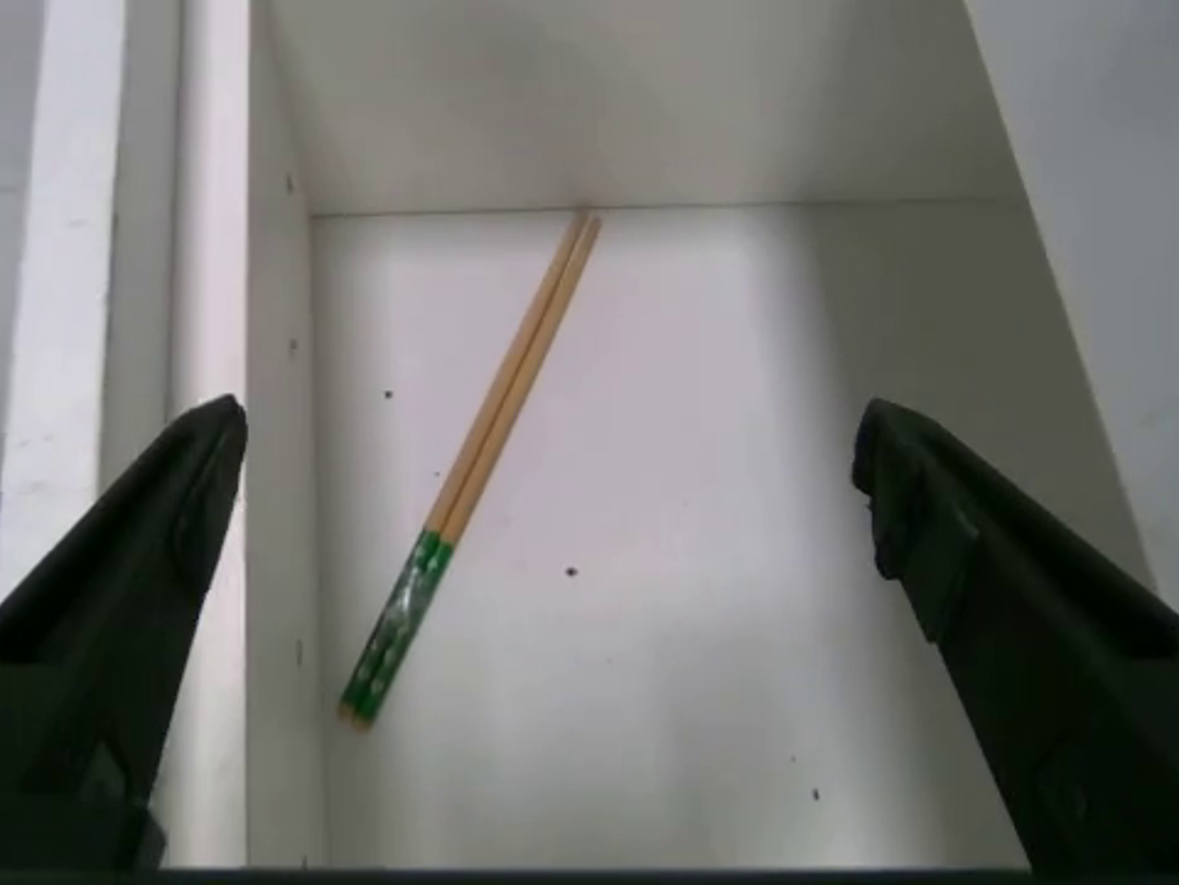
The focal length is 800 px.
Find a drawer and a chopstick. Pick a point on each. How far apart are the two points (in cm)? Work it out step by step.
Drawer: pixel (320, 161), depth ≈ 32.0 cm
Chopstick: pixel (467, 478), depth ≈ 32.2 cm
Offset across the image ≈ 14.1 cm
Depth offset = 32.2 - 32.0 = 0.2 cm
Straight-line distance = sqrt(offset across the image^2 + depth offset^2) = sqrt(14.1^2 + 0.2^2) = 14.1 cm
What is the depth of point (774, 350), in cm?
34.7
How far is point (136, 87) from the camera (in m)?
0.171
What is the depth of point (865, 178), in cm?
35.7
